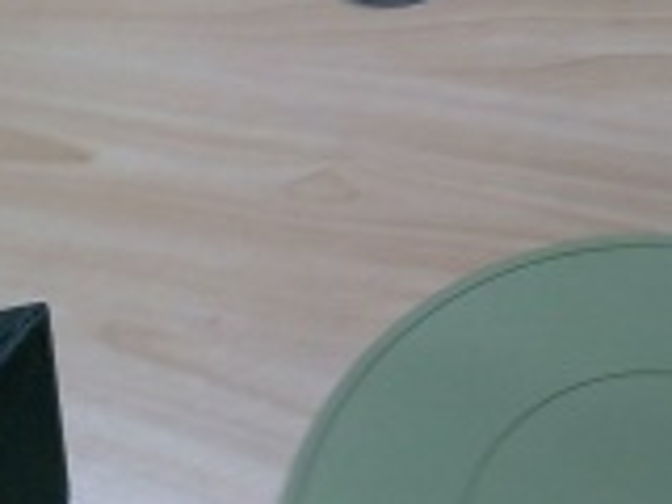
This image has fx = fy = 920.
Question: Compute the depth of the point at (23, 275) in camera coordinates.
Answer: I'd say 252 millimetres.

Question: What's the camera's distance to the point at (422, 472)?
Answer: It's roughly 191 millimetres from the lens.

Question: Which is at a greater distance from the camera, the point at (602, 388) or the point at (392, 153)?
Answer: the point at (392, 153)

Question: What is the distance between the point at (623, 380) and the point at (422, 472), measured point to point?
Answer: My estimate is 48 millimetres.

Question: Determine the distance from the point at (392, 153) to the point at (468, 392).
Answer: Approximately 81 millimetres.

